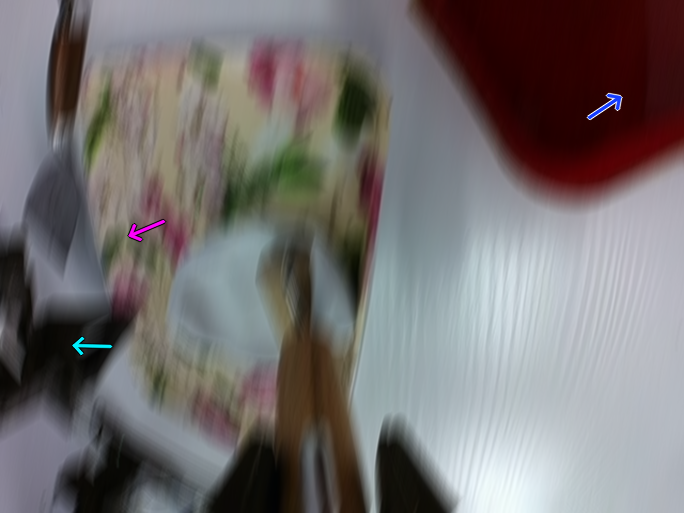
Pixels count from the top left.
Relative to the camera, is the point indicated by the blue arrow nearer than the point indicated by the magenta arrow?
yes
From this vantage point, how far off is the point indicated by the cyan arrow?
26 cm
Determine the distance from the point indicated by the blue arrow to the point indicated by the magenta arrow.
29 cm
